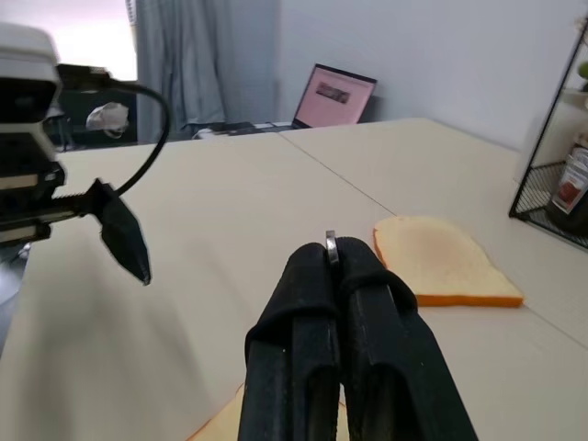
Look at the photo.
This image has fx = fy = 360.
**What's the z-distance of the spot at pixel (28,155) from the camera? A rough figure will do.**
7 inches

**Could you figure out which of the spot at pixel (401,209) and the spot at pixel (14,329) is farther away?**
The spot at pixel (401,209)

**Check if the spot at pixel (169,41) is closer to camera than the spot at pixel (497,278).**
No

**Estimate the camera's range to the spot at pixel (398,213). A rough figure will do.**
17 inches

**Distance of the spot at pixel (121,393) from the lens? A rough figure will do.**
9 inches

